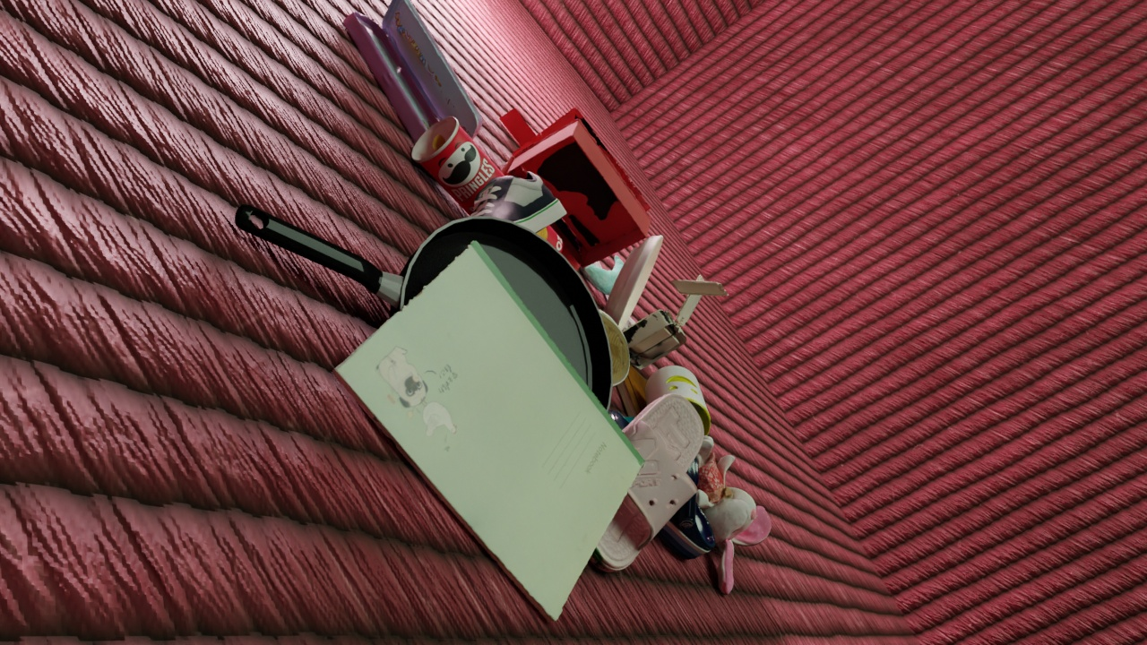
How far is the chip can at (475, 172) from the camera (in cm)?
102.4
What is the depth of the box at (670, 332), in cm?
129.9
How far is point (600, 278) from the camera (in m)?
1.399
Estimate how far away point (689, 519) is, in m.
0.901
